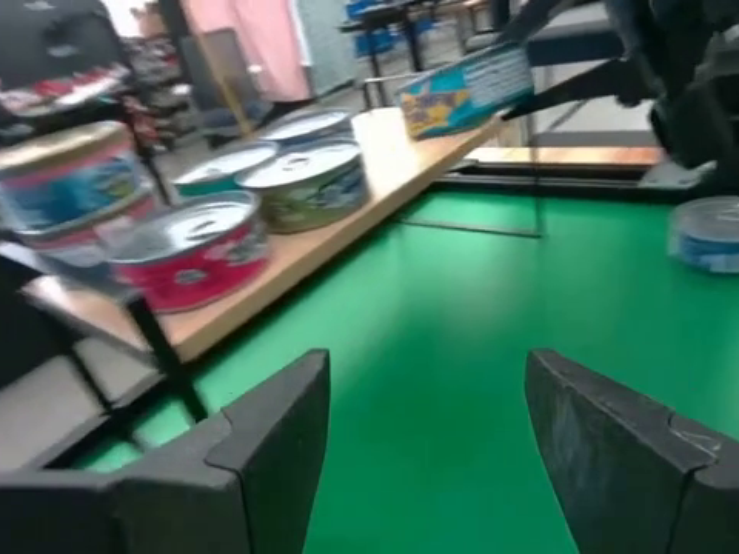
How far must I push the gripper forward so the fingertips line up with the can at (727, 228) in cm?
about 30.7 centimetres
How far must I push the gripper forward so the fingertips line up with the tin at (310, 183) in cm?
about 20.7 centimetres
With depth held fixed, what translation aligns the gripper with the tin at (310, 183) in cm?
5.6 centimetres to the left, 0.8 centimetres up
Which way should I jog the tool to line it up with the can at (727, 228), left or right?
right
